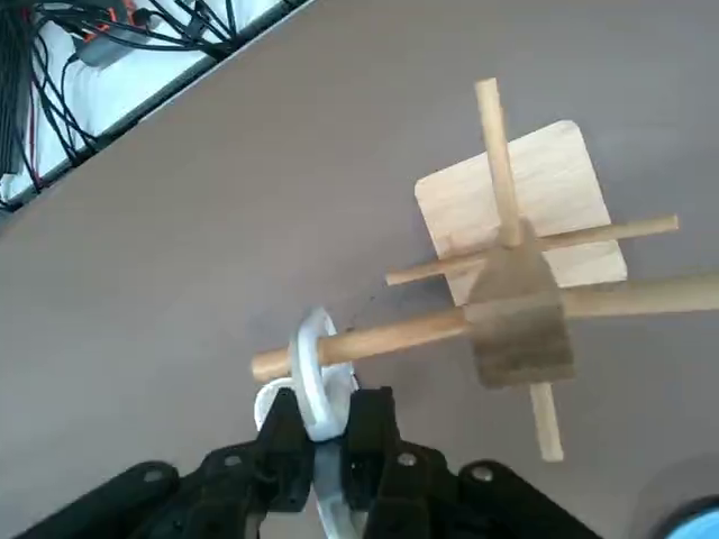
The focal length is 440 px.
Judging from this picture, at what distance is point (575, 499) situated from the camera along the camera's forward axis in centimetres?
44.9

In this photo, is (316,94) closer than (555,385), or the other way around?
(555,385)

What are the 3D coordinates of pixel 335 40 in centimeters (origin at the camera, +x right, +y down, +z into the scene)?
(-2.9, -24.5, 45.4)

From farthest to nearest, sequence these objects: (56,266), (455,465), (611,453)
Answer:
(56,266)
(455,465)
(611,453)

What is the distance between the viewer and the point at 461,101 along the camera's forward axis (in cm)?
42.2

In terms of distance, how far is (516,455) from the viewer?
18.22 inches

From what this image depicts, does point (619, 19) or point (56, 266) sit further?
point (56, 266)

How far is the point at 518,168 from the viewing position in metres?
0.406

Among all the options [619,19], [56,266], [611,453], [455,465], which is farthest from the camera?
[56,266]

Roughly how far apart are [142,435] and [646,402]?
662mm

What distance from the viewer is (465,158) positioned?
1.409ft

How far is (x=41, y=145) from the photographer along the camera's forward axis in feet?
2.077

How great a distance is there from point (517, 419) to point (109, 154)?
23.93 inches

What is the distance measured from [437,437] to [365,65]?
16.18 inches

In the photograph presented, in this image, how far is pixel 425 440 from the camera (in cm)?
49.6

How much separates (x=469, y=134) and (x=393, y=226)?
0.391ft

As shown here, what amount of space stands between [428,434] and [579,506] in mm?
169

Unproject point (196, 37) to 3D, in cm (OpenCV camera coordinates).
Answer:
(-19.7, -28.0, 51.0)

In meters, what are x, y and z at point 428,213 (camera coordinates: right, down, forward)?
(0.067, -0.061, 0.443)

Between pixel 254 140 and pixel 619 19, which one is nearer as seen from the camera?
pixel 619 19

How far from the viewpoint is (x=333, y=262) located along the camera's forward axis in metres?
0.498

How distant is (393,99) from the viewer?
17.46 inches

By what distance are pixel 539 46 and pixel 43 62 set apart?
2.119 ft
